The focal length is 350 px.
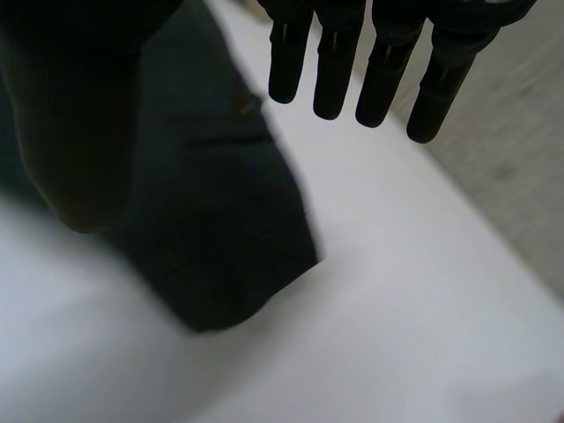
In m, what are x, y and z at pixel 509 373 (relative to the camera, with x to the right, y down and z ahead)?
(0.226, 0.161, 0.336)

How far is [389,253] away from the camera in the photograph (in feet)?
1.173

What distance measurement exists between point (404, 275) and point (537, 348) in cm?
20.2

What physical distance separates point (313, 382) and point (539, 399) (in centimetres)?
26.3

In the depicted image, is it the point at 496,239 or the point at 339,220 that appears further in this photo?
the point at 496,239

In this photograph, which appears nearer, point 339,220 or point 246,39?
point 339,220

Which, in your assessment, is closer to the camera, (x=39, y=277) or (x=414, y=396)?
(x=39, y=277)

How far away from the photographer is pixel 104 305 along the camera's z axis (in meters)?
0.194

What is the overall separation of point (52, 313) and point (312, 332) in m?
0.162

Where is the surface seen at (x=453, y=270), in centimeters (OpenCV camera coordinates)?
(20.6, 7.3, 40.7)

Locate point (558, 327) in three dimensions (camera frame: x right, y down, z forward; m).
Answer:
(0.377, 0.161, 0.465)

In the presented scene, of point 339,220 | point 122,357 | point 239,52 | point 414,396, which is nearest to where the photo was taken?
point 122,357

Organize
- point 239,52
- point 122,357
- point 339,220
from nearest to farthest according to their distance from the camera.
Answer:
point 122,357, point 339,220, point 239,52

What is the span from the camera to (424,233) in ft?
1.397

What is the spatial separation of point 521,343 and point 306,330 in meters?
0.293

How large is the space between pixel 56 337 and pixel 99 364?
26mm

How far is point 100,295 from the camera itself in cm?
19.6

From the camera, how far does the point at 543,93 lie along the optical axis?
49.9 centimetres

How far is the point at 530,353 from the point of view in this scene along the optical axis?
38.0 centimetres

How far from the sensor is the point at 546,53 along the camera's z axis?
1.610 feet

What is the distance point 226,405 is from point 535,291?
1.679 feet

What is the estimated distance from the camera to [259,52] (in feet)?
1.708

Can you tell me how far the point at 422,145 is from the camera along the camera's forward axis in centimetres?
62.7
